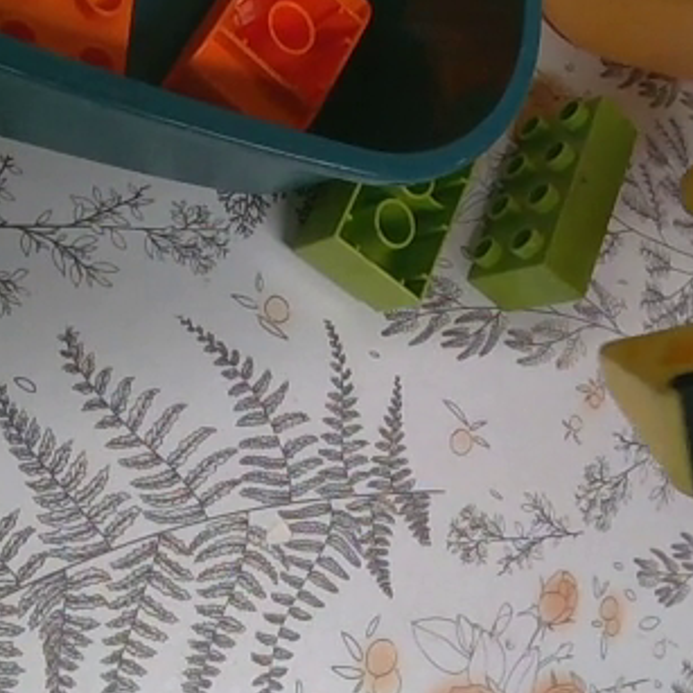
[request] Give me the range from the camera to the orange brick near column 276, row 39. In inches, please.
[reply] It's about 8.2 inches away.
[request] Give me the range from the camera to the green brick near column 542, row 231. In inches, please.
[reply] It's about 10.0 inches away.
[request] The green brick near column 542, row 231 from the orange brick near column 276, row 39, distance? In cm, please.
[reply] The distance is about 9.5 centimetres.
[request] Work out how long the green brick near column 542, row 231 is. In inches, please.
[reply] Somewhere around 2.6 inches.
